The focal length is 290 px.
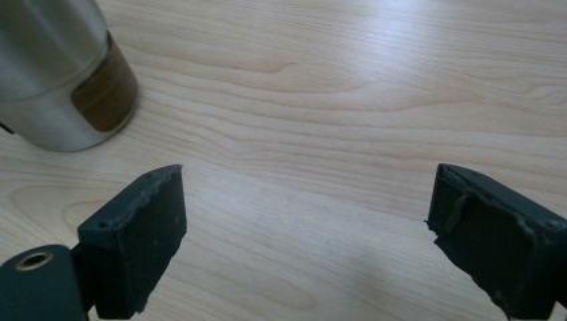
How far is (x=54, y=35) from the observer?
0.108 metres

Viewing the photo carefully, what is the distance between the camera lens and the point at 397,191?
143 millimetres

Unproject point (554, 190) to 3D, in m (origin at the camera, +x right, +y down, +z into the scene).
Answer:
(0.134, 0.015, 0.142)

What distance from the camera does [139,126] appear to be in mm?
164

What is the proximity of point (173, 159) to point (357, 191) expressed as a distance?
0.316 ft

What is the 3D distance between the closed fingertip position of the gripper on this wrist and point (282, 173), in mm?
37

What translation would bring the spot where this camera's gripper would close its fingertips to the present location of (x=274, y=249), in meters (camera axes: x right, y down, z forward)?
(-0.012, 0.033, 0.017)

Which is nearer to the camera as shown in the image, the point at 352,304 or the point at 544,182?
the point at 352,304

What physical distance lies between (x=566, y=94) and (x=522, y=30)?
60 millimetres

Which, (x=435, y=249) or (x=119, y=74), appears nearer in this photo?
(x=435, y=249)

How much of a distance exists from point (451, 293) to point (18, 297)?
13.8 cm

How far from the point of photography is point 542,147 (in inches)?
6.10

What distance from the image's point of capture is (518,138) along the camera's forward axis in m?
0.158

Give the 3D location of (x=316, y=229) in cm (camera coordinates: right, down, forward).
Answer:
(1.5, 3.2, 13.4)

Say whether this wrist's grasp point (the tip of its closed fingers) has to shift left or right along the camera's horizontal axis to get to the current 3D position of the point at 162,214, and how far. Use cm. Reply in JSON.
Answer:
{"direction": "left", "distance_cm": 4.1}

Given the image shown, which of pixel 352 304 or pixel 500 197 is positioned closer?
pixel 500 197

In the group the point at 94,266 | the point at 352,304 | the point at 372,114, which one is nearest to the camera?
the point at 94,266

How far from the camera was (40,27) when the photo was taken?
103 millimetres

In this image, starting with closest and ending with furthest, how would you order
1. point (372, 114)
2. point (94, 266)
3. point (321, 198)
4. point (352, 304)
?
point (94, 266)
point (352, 304)
point (321, 198)
point (372, 114)

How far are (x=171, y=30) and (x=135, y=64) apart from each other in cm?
3.9

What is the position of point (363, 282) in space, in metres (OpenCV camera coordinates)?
(0.034, 0.052, 0.122)

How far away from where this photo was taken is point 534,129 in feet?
0.528

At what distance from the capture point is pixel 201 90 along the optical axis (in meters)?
0.177

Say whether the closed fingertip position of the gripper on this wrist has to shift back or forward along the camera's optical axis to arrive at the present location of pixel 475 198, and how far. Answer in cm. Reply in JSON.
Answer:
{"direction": "back", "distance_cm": 3.9}

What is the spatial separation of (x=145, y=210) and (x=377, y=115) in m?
0.135

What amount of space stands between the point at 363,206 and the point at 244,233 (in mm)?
58

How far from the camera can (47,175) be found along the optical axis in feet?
0.488
